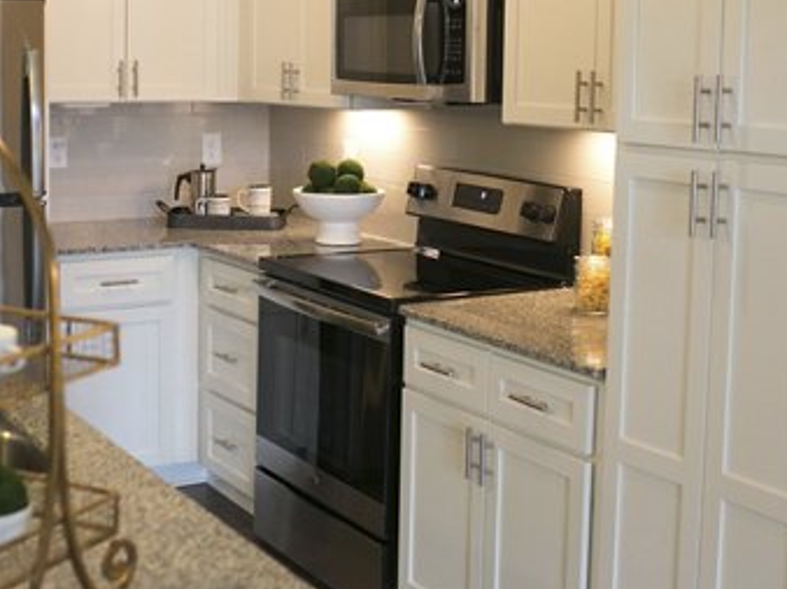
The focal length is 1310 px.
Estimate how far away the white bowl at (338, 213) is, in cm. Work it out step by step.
Edge pixels: (293, 197), (382, 200)
True span ≈ 28.7 cm
Apparent span = √((382 - 293)² + (200 - 197)²) = 89 px
Depth = focal length × true span / apparent span = 1310 × 28.7 / 89 = 422.4 cm
